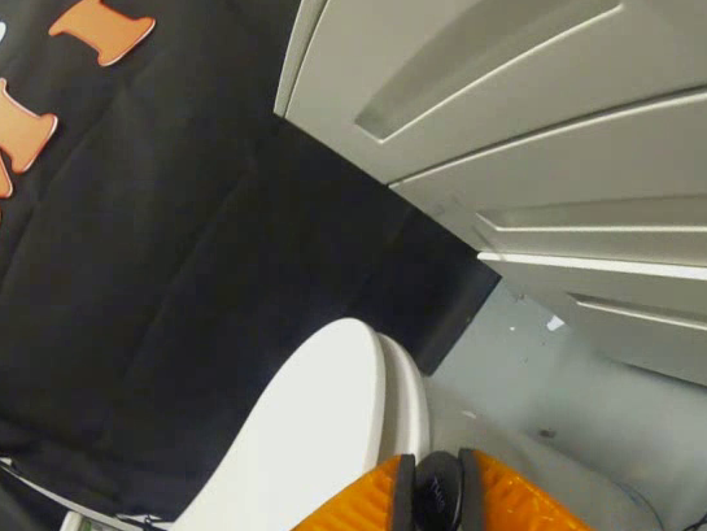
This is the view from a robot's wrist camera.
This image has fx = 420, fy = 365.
<question>How far away does the point at (345, 16) sit from the point where this was shot?</question>
<answer>176 mm</answer>
<question>How far away does the point at (101, 278) sit from the point where this was shot?</question>
<answer>858 mm</answer>
<question>How far away does the point at (179, 205) sit from the point where this was shot?</question>
<answer>876 mm</answer>
